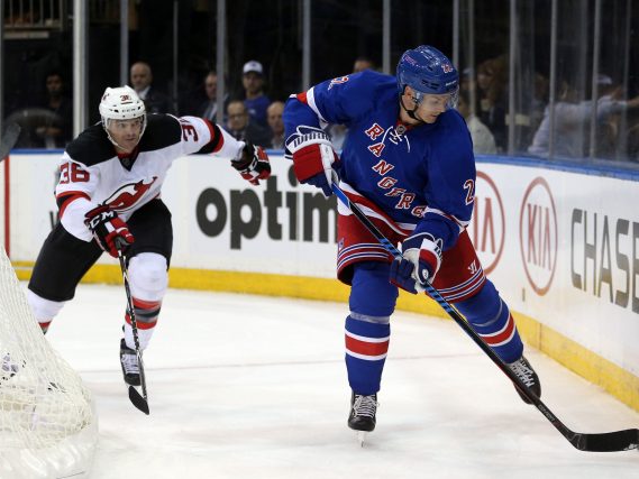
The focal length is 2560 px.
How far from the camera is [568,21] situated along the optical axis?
10.8 meters

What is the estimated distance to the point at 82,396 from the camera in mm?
6636

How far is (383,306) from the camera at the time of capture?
274 inches

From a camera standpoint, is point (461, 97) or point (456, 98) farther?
point (461, 97)

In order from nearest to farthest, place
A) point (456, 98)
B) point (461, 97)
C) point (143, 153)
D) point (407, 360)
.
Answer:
point (456, 98), point (143, 153), point (407, 360), point (461, 97)

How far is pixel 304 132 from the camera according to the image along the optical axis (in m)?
7.11

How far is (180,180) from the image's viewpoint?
13403 mm

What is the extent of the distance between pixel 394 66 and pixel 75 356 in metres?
4.34

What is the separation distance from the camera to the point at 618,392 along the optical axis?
813 centimetres

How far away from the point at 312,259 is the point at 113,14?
2.44 metres

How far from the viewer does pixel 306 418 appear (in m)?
7.75

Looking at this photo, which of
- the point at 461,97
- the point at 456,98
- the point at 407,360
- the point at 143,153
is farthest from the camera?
the point at 461,97

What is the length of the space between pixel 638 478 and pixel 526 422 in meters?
1.35

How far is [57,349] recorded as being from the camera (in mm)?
10170

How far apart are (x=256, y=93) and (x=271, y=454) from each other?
742cm

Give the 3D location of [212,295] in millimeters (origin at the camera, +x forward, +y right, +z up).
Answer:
(13183, -550, -289)

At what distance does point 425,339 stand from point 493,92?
2.22m

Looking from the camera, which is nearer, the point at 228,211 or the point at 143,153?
the point at 143,153

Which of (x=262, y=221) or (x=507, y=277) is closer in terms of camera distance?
(x=507, y=277)

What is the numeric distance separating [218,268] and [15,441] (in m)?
7.51

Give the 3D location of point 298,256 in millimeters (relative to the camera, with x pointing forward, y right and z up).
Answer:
(12962, -108, -85)

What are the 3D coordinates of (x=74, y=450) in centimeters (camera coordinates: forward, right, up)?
(631, -60, -52)

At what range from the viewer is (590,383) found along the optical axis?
28.4ft
